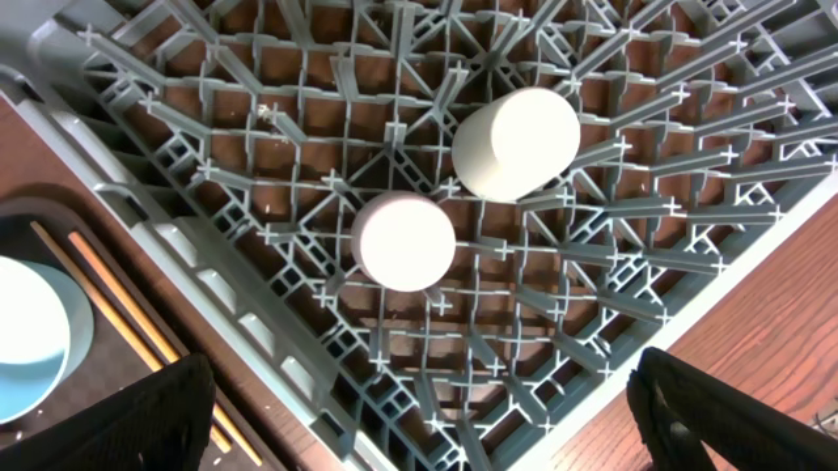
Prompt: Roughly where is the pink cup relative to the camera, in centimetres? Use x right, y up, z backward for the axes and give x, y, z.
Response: (-0.6, -0.5, -25.0)

